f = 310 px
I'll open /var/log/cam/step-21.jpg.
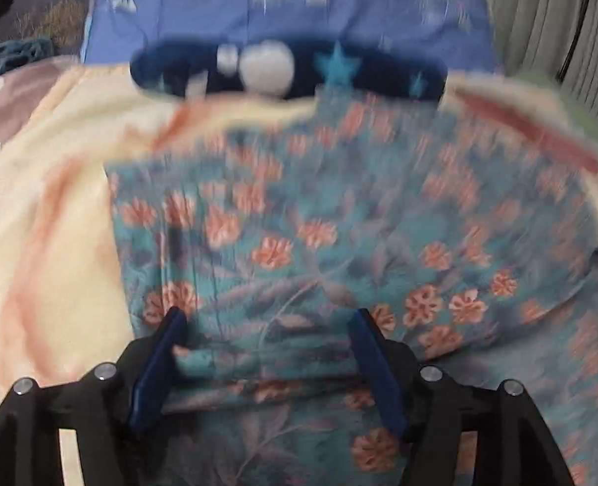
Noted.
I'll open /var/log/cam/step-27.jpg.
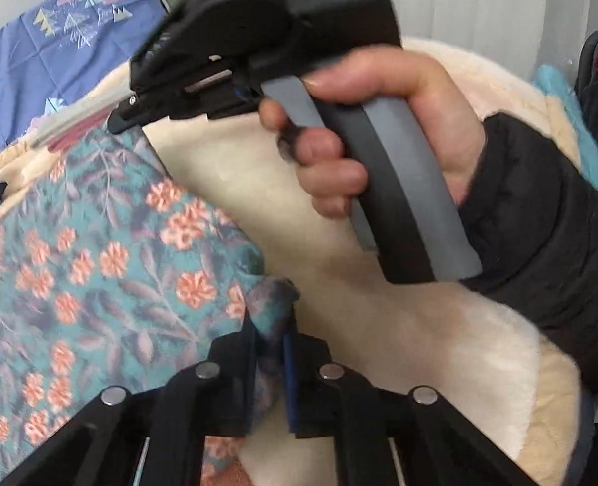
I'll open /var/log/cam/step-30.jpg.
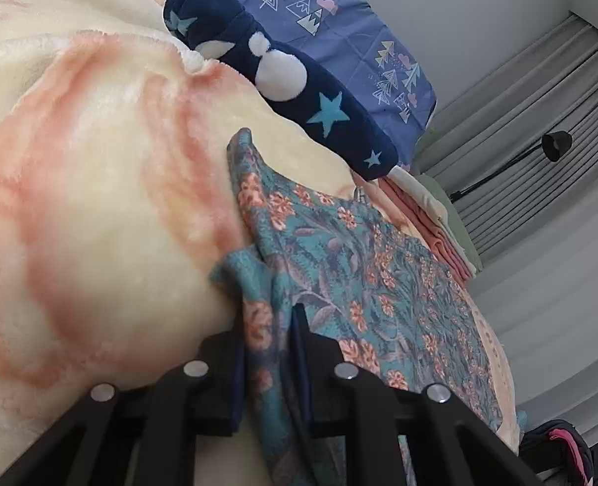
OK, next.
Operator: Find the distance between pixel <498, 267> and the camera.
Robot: ~1182 millimeters.
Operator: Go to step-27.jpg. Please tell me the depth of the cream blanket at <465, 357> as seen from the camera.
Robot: ~134 millimeters.
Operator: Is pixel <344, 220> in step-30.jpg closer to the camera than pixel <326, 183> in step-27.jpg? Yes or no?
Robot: No.
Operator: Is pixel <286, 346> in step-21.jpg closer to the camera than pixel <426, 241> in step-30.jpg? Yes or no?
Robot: Yes.
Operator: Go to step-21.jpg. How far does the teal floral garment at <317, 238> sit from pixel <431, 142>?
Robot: ~166 millimeters.
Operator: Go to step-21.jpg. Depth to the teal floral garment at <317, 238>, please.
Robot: ~148 millimeters.
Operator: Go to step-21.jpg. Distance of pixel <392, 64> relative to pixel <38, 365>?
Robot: ~381 millimeters.
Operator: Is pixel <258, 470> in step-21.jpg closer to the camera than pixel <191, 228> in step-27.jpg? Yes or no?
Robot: Yes.
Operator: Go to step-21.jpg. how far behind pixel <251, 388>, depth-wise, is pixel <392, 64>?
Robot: ~185 millimeters.
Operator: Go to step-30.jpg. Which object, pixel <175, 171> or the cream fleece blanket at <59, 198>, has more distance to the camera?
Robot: Pixel <175, 171>.
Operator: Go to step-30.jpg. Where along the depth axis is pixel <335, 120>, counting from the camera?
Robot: ~341 millimeters.
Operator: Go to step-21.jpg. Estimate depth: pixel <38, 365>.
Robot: ~85 millimeters.
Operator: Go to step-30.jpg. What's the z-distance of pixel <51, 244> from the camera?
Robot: ~63 millimeters.
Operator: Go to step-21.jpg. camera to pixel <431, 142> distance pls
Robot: ~239 millimeters.
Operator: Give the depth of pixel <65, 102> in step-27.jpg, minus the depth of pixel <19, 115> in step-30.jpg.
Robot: 575 millimeters.
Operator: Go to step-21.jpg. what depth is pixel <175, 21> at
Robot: ~631 millimeters.
